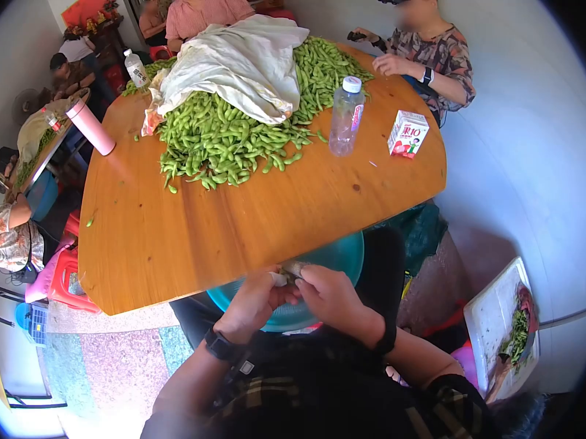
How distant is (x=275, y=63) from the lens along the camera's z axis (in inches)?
17.71

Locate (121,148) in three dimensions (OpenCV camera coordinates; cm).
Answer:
(-54.4, -23.0, 53.8)

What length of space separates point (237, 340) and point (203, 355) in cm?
6.3

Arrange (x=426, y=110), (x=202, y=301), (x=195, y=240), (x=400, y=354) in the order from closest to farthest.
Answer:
(x=400, y=354)
(x=195, y=240)
(x=202, y=301)
(x=426, y=110)

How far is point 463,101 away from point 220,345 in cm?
102.2

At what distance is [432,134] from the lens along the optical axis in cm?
53.6

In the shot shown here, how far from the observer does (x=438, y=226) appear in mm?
1178

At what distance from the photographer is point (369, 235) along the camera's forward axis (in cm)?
54.6

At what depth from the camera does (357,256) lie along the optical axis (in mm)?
544

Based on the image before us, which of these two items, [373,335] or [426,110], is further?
[426,110]

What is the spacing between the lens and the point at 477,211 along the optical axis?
1.034 m

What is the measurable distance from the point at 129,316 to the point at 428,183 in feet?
5.158

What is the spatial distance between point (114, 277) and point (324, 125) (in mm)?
612

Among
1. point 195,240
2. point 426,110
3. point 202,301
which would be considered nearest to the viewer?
point 195,240

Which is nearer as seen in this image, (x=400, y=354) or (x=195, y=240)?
(x=400, y=354)

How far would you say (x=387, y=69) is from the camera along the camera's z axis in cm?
58.9

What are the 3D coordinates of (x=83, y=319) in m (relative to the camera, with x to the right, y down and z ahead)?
(-1.426, 0.706, 0.922)

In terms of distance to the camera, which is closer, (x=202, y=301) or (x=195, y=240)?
(x=195, y=240)

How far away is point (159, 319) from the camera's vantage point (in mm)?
1003

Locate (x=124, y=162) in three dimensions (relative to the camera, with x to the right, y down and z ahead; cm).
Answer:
(-48.8, -17.0, 50.5)

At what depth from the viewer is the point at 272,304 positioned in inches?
13.82

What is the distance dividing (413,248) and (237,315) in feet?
3.734

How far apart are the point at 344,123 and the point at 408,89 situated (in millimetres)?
491
